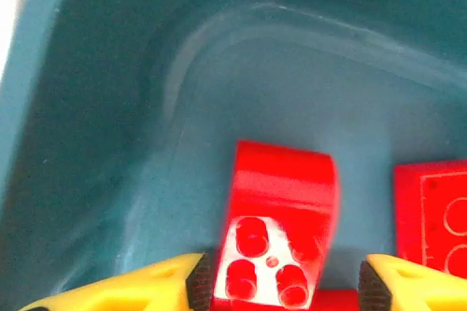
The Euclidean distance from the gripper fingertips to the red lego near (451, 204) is 60 millimeters.
